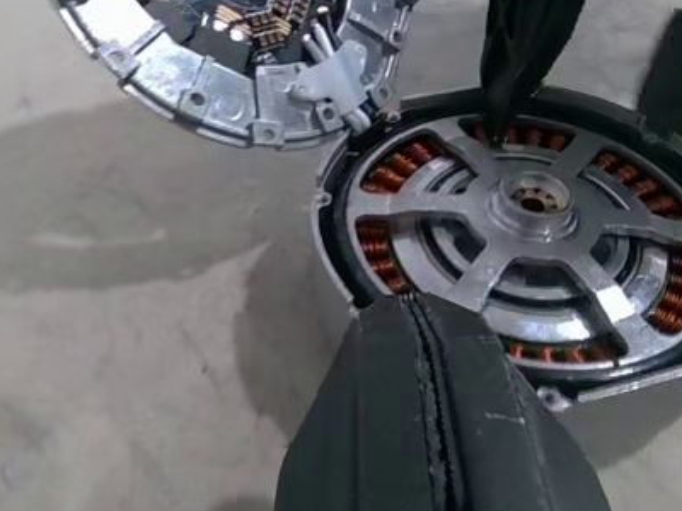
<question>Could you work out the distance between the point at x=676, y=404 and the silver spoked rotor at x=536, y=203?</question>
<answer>The distance is about 49 mm.</answer>
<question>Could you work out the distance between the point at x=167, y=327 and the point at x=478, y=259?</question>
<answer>The distance is about 71 mm.</answer>
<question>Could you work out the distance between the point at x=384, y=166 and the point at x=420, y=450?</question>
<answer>The distance is about 102 mm.</answer>
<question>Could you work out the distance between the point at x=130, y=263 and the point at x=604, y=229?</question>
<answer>The distance is about 111 mm.</answer>
